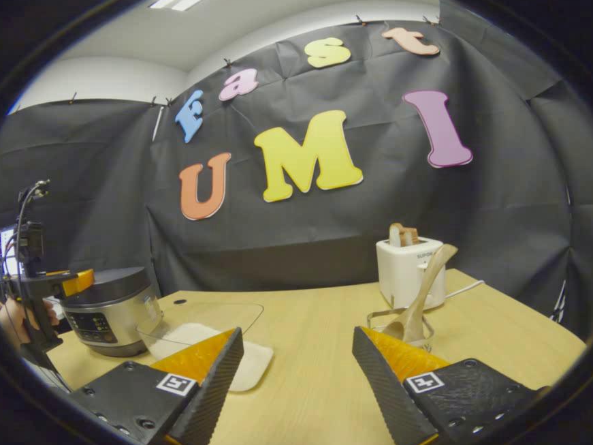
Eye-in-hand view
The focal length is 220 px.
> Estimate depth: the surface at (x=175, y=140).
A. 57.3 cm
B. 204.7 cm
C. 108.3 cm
C
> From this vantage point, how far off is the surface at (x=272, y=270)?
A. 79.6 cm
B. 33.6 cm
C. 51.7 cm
A
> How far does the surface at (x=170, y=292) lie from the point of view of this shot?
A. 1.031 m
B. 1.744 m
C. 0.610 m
A
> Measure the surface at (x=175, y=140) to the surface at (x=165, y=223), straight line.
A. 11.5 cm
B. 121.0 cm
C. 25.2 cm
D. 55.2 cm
D
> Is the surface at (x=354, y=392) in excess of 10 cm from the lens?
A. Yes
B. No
A
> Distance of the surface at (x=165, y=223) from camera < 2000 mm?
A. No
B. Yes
B
